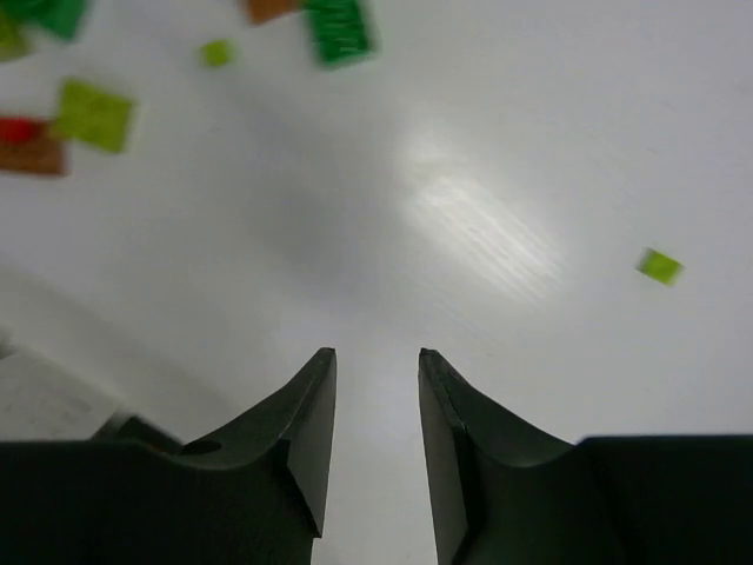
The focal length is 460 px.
Q1. So if the arm pushes the gripper 40cm forward, do the fingertips end up past the tiny yellow-green brick at 218,52 or not? Reply YES or NO.
A1. YES.

Q2. Is moving the gripper left a move away from the tiny yellow-green brick at 218,52? Reply YES or NO.
A2. NO.

Q3. Determine whether the tiny yellow-green lego at 95,117 must move left or right to become horizontally centred in the image.
A3. Right.

Q4. Would a 7cm forward shift leave the gripper's fingertips short of the tiny yellow-green lego at 95,117? Reply YES or NO.
A4. YES.

